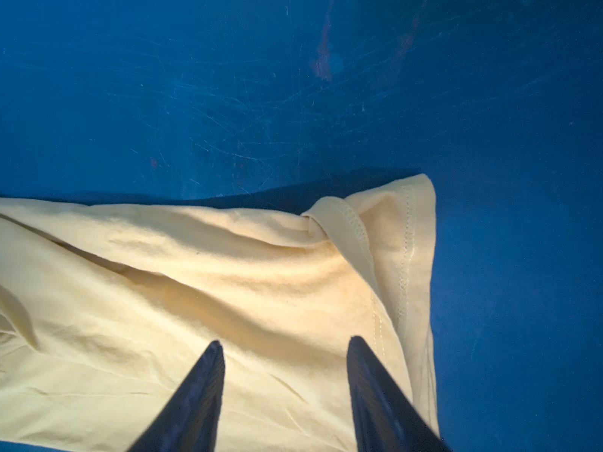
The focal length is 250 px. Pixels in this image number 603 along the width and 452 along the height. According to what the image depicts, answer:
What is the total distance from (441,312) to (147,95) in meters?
0.244

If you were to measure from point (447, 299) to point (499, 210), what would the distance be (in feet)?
0.197

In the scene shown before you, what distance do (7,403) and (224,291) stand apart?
24.5 centimetres

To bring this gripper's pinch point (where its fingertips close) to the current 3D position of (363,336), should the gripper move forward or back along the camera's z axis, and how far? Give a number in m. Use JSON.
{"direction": "forward", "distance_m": 0.079}

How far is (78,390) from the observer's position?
0.682 ft

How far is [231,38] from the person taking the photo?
157 mm

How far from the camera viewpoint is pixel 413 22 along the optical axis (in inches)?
5.93

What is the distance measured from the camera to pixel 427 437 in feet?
0.202

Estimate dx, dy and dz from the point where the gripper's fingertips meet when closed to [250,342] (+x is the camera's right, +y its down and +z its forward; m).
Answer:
(-0.027, 0.030, 0.083)

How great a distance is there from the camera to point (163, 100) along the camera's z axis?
0.165 metres

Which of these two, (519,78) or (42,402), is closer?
(519,78)

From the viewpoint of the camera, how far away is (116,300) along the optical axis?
0.604 feet

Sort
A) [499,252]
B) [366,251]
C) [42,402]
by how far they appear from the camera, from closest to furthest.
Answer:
1. [366,251]
2. [499,252]
3. [42,402]

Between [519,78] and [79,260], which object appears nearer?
[519,78]

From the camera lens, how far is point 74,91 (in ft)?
0.551

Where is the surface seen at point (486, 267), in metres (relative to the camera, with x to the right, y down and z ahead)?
(0.115, 0.024, 0.171)

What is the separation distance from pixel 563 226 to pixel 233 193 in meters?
0.203

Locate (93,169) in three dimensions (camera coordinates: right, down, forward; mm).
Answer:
(-159, -40, 177)

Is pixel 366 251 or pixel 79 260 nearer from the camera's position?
pixel 366 251

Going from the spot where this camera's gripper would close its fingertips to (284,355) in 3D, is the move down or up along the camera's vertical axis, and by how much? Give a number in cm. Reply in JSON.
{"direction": "down", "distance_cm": 3.7}

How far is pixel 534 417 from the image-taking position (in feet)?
0.608

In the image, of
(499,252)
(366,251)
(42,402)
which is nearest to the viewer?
(366,251)

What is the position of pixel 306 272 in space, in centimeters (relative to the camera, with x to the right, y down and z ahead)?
(0.3, 2.8, 16.7)

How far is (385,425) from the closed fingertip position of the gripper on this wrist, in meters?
0.041

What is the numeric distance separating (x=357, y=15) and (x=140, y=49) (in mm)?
146

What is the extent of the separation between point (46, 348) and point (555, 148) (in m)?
0.384

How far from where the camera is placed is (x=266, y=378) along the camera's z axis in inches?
7.32
